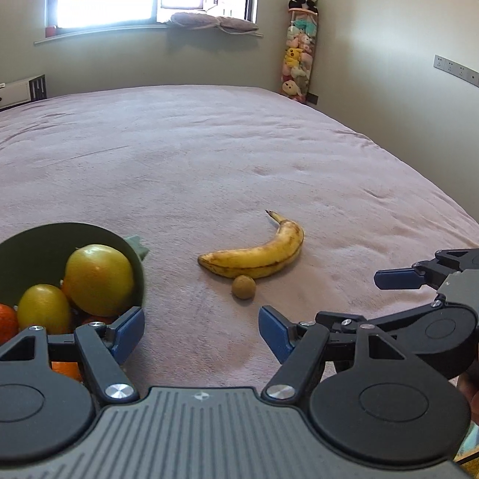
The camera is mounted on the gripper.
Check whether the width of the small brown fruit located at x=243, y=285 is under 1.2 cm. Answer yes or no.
no
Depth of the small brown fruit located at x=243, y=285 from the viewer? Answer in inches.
12.0
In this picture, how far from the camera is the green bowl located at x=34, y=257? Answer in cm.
27.6
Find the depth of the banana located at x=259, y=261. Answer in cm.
32.1
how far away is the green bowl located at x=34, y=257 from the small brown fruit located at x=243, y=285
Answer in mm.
243
